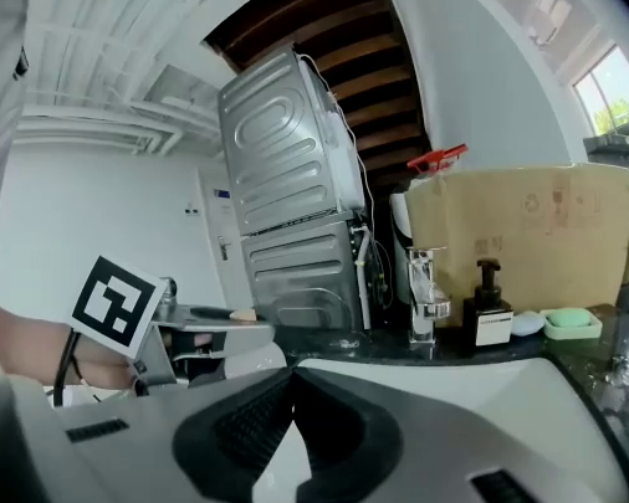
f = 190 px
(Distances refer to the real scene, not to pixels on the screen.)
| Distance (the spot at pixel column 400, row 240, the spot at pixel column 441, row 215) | 0.97 meters |
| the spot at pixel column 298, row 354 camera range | 0.34 meters |
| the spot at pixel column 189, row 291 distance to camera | 1.86 meters |
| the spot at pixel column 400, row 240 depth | 1.22 meters |
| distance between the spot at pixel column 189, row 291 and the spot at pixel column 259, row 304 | 1.58 meters |
